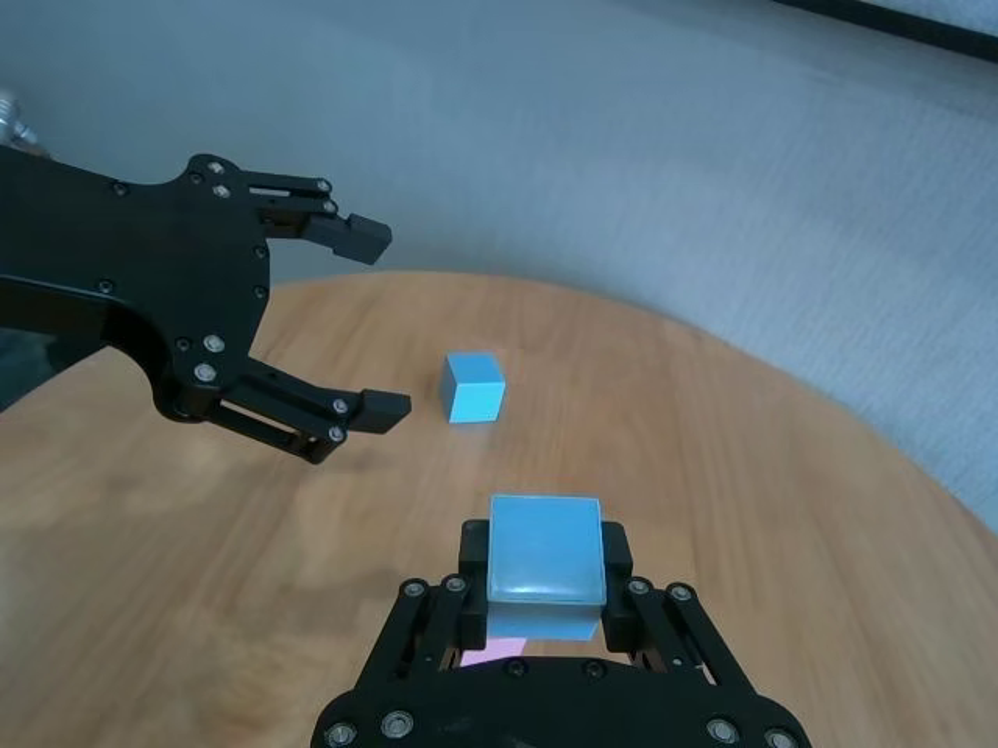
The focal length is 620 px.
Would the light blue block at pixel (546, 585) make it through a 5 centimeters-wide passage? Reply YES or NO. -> YES
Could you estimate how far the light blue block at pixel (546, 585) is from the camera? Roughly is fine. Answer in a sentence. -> The light blue block at pixel (546, 585) sits about 14 centimeters away.
